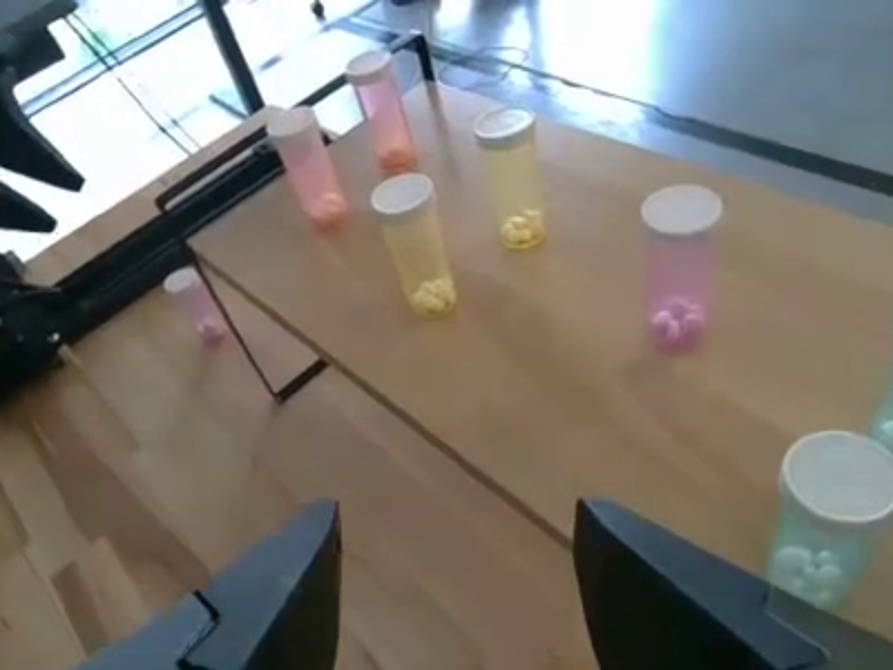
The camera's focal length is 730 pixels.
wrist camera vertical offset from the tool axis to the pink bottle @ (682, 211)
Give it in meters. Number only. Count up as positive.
+0.030

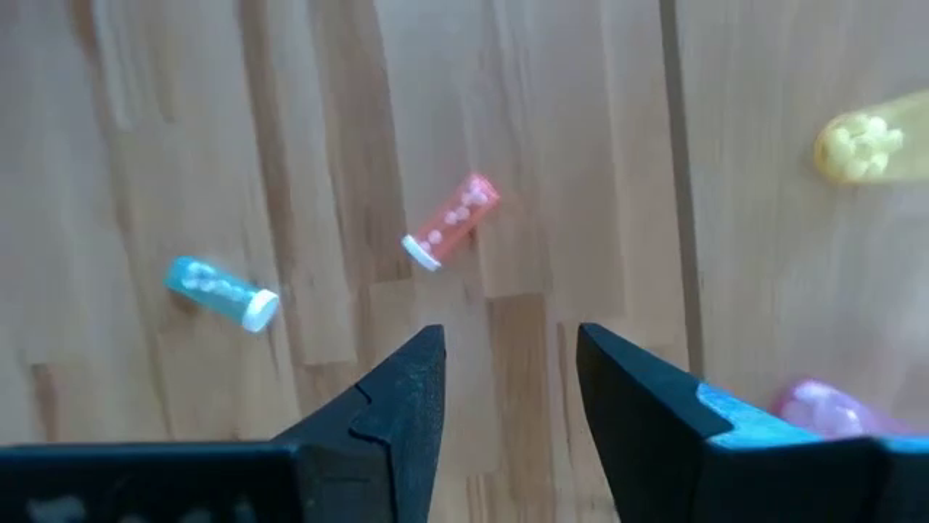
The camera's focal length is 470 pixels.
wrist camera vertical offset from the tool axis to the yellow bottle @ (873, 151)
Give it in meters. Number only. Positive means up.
+0.037

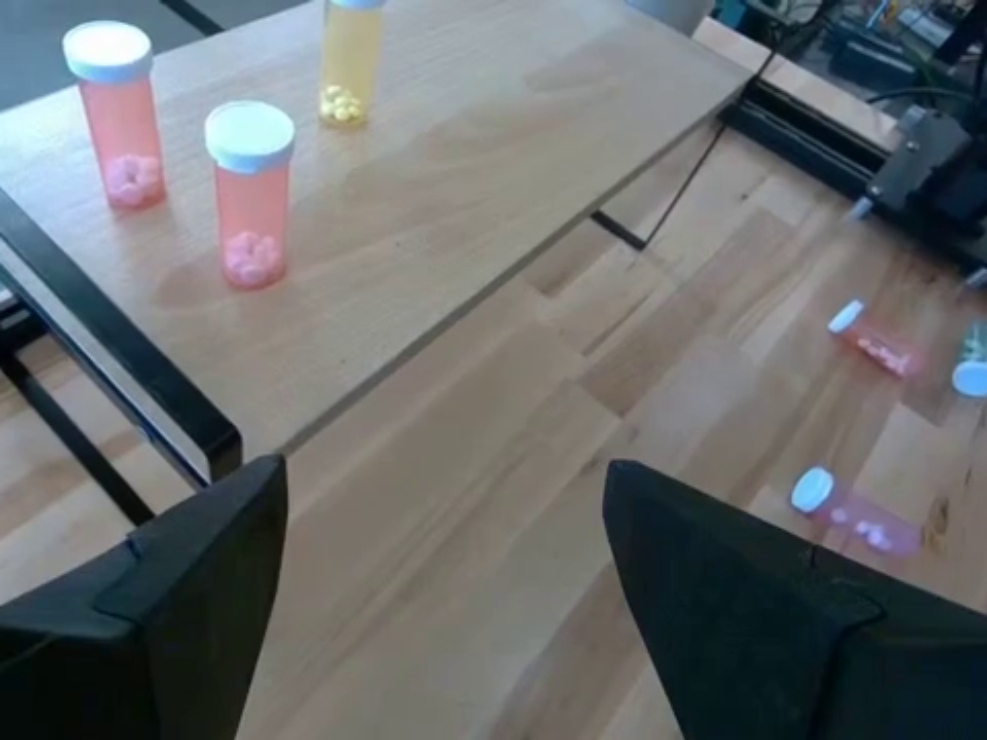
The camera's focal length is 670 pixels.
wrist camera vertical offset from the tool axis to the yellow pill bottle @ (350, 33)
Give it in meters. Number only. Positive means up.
+0.095

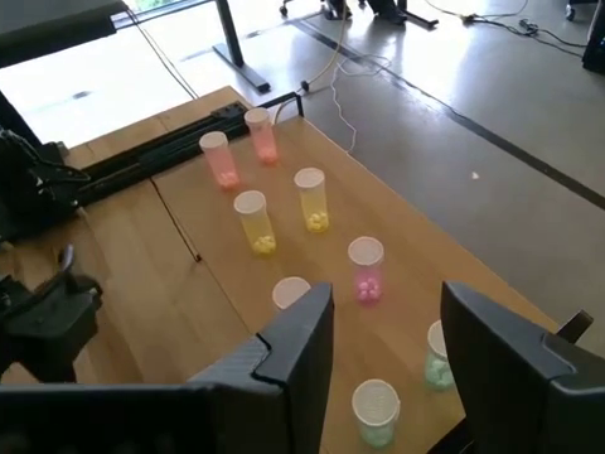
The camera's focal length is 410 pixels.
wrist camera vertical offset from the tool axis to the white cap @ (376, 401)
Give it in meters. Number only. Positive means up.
-0.116

